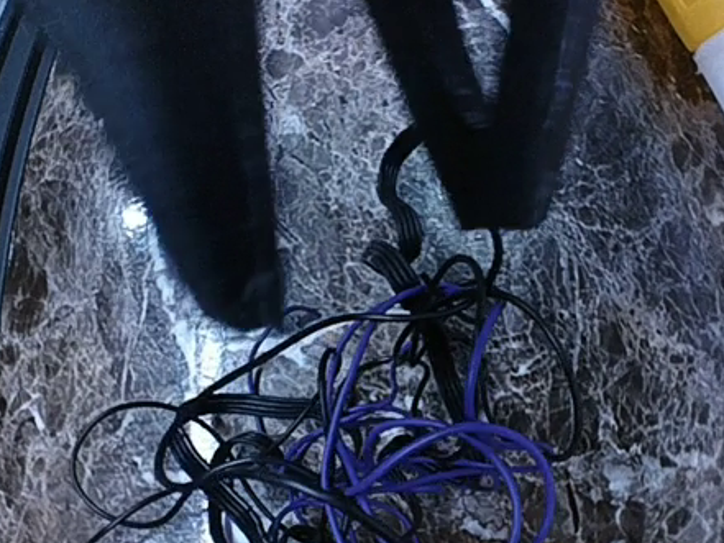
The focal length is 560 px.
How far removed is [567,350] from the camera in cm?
18.3

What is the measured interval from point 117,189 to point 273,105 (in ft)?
0.246

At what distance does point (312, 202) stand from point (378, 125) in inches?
1.61

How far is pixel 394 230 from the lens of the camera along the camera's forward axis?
20.3 cm

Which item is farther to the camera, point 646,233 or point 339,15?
point 339,15

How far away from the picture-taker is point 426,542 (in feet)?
0.553

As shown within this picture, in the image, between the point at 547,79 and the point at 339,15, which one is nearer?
the point at 547,79

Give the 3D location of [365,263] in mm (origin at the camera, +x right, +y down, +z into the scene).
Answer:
(1, -3, 200)

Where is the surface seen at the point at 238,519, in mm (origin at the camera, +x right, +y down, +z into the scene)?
(-41, 80, 169)

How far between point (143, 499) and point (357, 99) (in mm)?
175

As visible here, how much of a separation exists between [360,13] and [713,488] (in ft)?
0.796

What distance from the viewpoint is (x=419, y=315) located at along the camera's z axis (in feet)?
0.608

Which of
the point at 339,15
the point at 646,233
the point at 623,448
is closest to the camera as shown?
the point at 623,448

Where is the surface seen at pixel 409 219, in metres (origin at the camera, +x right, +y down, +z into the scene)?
(0.017, -0.019, 0.200)

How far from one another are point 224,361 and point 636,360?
0.479 ft

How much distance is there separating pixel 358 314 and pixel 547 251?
0.234 ft

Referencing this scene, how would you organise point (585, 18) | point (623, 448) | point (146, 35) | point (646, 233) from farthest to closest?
point (646, 233) > point (623, 448) > point (585, 18) > point (146, 35)

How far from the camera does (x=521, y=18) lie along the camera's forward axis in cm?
7.0

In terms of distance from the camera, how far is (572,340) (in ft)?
0.603

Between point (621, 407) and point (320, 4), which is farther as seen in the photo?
point (320, 4)

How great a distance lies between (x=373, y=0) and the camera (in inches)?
3.65

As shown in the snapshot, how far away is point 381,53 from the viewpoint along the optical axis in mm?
230

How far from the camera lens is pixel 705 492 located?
6.33 inches
